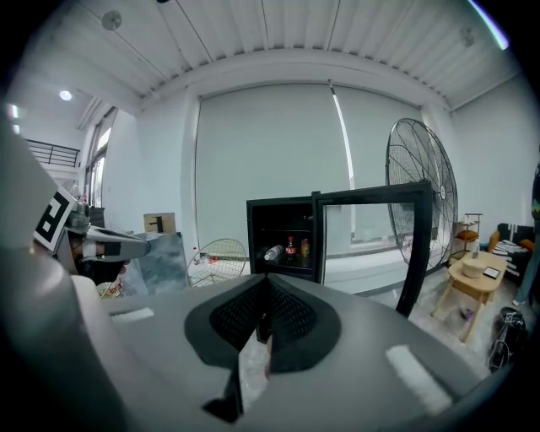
(1) please estimate depth for point column 153, row 243
A rough figure will do.
Solution: approximately 81 centimetres
(2) The red-labelled soda bottle located at column 291, row 251 is how far from the camera? A rough figure will do.
Solution: approximately 70 centimetres
(3) In this image, is point column 301, row 158 over 230 centimetres away from the camera?
Solution: nope
